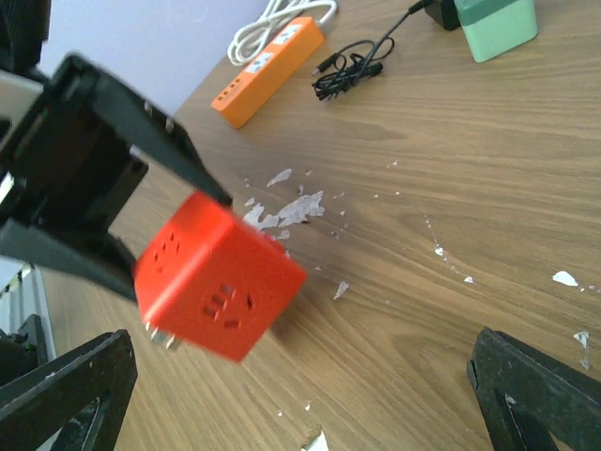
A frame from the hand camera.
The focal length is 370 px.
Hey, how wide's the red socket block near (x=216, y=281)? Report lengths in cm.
7.5 centimeters

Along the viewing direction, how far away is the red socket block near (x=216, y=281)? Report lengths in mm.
163 millimeters

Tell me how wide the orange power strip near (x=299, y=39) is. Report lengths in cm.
4.6 centimeters

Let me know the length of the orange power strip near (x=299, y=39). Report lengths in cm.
15.7 centimeters

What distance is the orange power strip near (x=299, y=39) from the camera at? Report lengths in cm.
43.4 centimeters

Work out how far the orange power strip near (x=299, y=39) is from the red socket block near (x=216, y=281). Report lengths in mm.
368 millimeters

